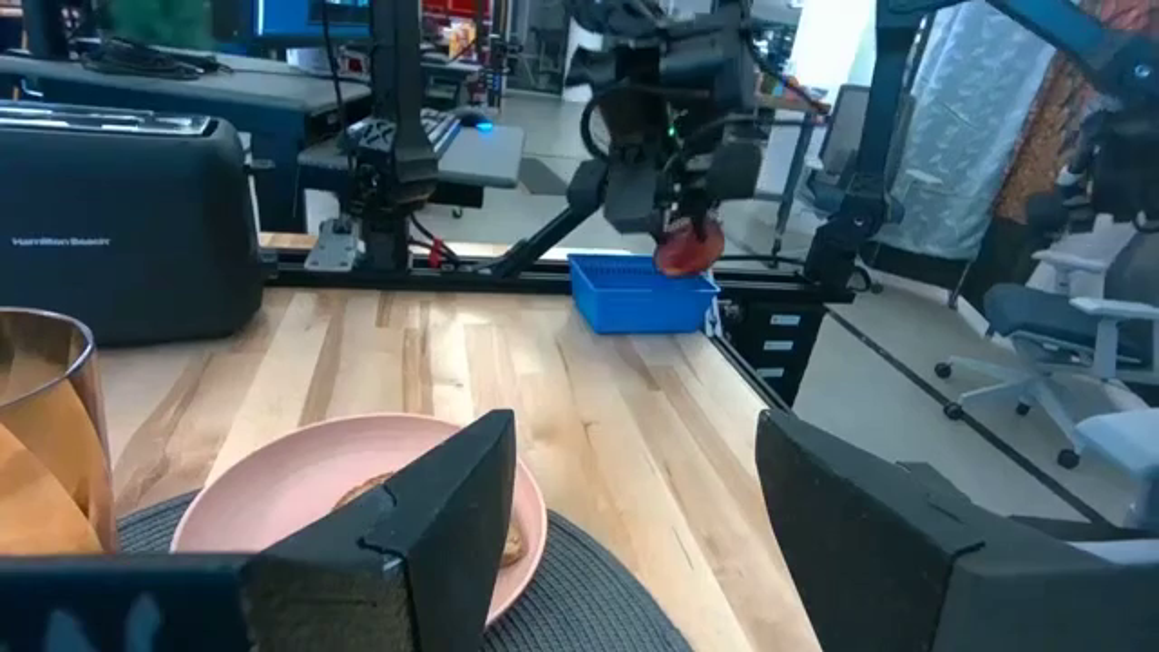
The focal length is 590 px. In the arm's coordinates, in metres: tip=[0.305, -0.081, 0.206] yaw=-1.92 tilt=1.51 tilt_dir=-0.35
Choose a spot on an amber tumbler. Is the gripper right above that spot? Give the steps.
Amber tumbler: pixel (55, 444)
Going straight down, the gripper lands: below the picture
Error right in the picture ≈ -0.183 m
Error up in the picture ≈ 0.073 m
Picture right, in the arm's axes = (cos(yaw), sin(yaw)) = (cos(-1.92), sin(-1.92)) = (-0.342, -0.940)
Picture up, in the arm's axes = (-sin(yaw), cos(yaw)) = (0.940, -0.342)
Move = error right * picture right + error up * picture up = -0.183 * (-0.342, -0.940) + 0.073 * (0.940, -0.342) = (0.131, 0.147) m
New position = tip + move = (0.305, -0.081) + (0.131, 0.147) = (0.436, 0.066) m
Length of the move = sqrt(0.131^2 + 0.147^2) = 0.197 m
Lined up (within 0.02 m)? 0.197 >= 0.02, so no
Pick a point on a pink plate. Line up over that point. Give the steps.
Pink plate: pixel (279, 489)
Going straight down, the gripper lands: below the picture
Error right in the picture ≈ -0.177 m
Error up in the picture ≈ 0.202 m
Picture right, in the arm's axes = (cos(yaw), sin(yaw)) = (cos(-1.92), sin(-1.92)) = (-0.342, -0.940)
Picture up, in the arm's axes = (-sin(yaw), cos(yaw)) = (0.940, -0.342)
Move = error right * picture right + error up * picture up = -0.177 * (-0.342, -0.940) + 0.202 * (0.940, -0.342) = (0.250, 0.097) m
New position = tip + move = (0.305, -0.081) + (0.250, 0.097) = (0.555, 0.016) m
Length of the move = sqrt(0.250^2 + 0.097^2) = 0.268 m
Lined up before the move (within 0.02 m)? 0.268 >= 0.02, so no
